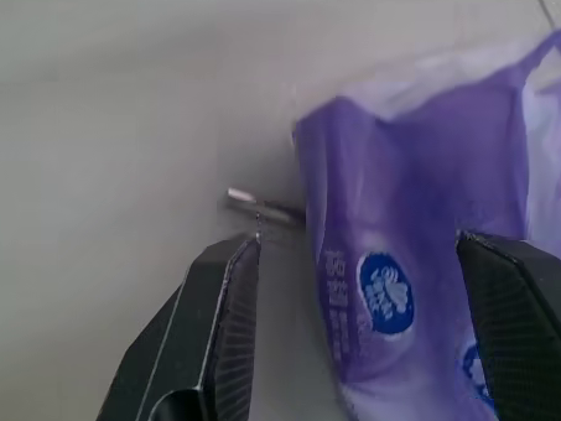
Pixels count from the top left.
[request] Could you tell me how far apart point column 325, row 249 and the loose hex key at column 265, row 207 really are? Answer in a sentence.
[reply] The Euclidean distance from point column 325, row 249 to the loose hex key at column 265, row 207 measures 33 millimeters.
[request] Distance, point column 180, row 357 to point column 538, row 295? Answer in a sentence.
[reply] Point column 180, row 357 and point column 538, row 295 sit about 51 millimeters from each other.
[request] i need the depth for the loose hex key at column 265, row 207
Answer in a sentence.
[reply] In this image, the depth of the loose hex key at column 265, row 207 is roughly 162 millimeters.
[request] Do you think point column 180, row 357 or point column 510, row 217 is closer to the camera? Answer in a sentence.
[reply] Measured from the camera, the closer of point column 180, row 357 and point column 510, row 217 is point column 180, row 357.
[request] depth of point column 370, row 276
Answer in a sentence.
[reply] The camera sees point column 370, row 276 at a depth of 136 millimeters.
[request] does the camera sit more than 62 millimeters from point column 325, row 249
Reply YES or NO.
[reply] YES
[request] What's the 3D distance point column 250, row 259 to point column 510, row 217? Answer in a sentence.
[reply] Measured point to point, point column 250, row 259 and point column 510, row 217 are 81 millimeters apart.
